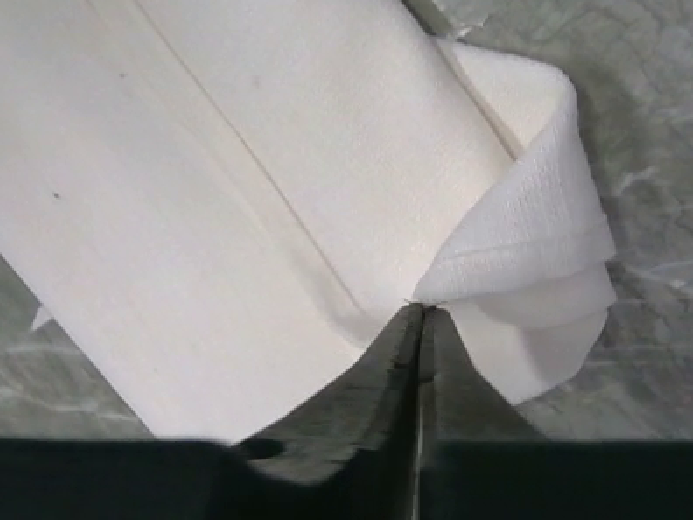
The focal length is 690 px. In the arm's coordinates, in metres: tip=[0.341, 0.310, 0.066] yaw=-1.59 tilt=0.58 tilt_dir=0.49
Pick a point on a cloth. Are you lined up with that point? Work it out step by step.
Cloth: pixel (140, 58)
Spot straight below the gripper: (440, 301)
Gap right in the picture ≈ -0.099 m
Gap up in the picture ≈ 0.048 m
Picture right, in the arm's axes = (cos(yaw), sin(yaw)) = (cos(-1.59), sin(-1.59)) = (-0.019, -1.000)
Picture up, in the arm's axes = (-sin(yaw), cos(yaw)) = (1.000, -0.019)
Move = gap right × picture right + gap up × picture up = -0.099 × (-0.019, -1.000) + 0.048 × (1.000, -0.019) = (0.050, 0.098) m
New position = tip + move = (0.341, 0.310) + (0.050, 0.098) = (0.391, 0.408) m
Length of the move = √(0.050² + 0.098²) = 0.110 m
Lined up (within 0.02 m)? 0.110 ≥ 0.02, so no
